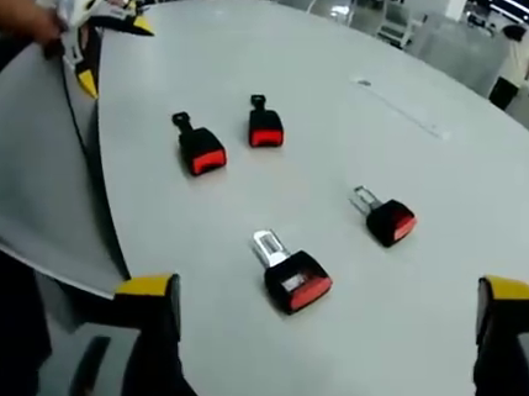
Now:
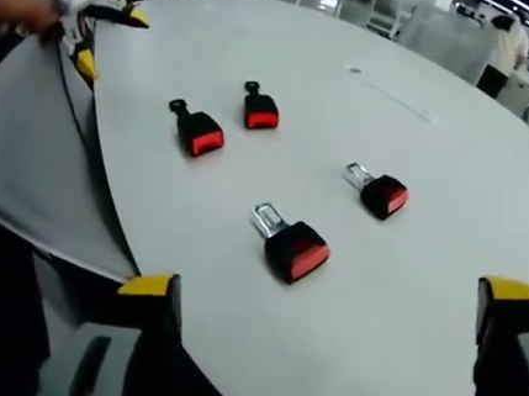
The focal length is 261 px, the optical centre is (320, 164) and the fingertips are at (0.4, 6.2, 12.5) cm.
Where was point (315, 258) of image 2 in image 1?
[316, 290]
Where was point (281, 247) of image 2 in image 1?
[281, 277]
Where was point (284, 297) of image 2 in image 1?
[283, 328]
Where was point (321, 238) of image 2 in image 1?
[322, 269]
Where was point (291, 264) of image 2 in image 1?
[291, 295]
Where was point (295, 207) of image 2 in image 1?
[298, 232]
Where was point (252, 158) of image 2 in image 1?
[255, 178]
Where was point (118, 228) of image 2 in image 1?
[118, 251]
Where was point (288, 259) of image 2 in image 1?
[288, 289]
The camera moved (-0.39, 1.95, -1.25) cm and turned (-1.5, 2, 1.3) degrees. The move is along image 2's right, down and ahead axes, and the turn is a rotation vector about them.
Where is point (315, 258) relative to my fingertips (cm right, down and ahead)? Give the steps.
Match in image 1: (316, 290)
Lens distortion: too large to triangulate
Estimated depth ≈ 22.8 cm
Right of the camera ≈ -0.5 cm
Down from the camera ≈ 8.5 cm
Offset = (right, down, depth) − fingertips = (-0.5, 8.5, 22.8) − (0.4, 6.2, 12.5) = (-0.9, 2.3, 10.3) cm
Between the fingers? no
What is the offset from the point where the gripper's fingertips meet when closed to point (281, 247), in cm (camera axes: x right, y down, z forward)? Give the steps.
Match in image 1: (281, 277)
Lens distortion: too large to triangulate
Estimated depth ≈ 22.5 cm
Right of the camera ≈ -3.5 cm
Down from the camera ≈ 7.4 cm
Offset = (right, down, depth) − fingertips = (-3.5, 7.4, 22.5) − (0.4, 6.2, 12.5) = (-3.9, 1.2, 10.0) cm
Between the fingers? no
